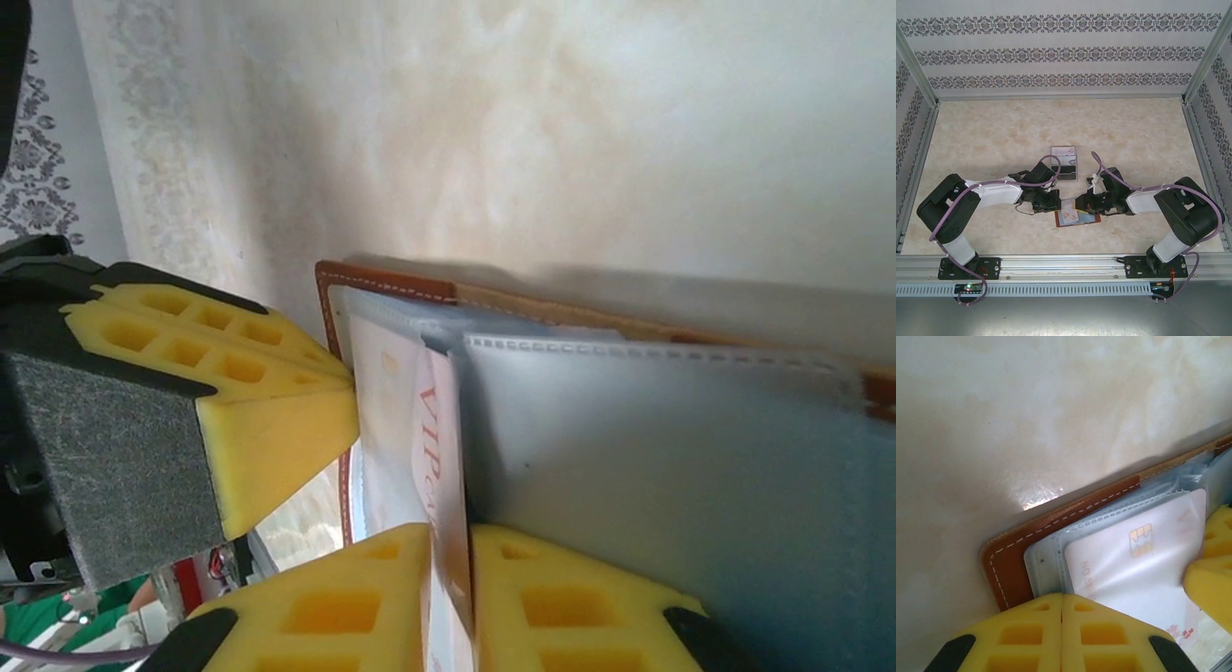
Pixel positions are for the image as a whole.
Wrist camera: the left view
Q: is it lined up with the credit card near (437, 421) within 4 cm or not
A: yes
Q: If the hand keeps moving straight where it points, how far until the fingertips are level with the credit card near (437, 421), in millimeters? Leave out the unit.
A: 8
